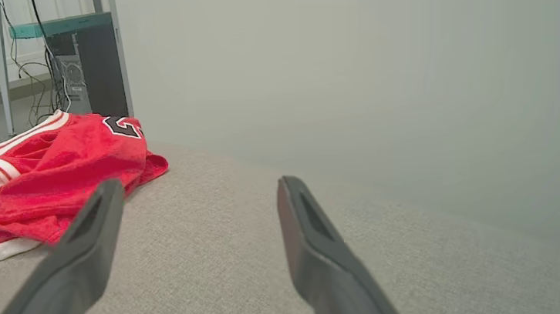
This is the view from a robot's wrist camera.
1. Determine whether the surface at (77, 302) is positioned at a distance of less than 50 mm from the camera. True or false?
False
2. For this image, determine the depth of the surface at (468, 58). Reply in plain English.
About 580 mm from the camera.
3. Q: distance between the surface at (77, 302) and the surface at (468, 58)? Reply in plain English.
612 mm
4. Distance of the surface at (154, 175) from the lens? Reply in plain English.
Somewhere near 446 mm.
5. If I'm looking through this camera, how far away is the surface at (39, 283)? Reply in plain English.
It's about 63 mm away.
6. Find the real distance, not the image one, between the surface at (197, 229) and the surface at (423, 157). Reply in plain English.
That's roughly 438 mm.
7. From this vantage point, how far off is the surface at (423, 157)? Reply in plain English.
Estimated at 657 mm.
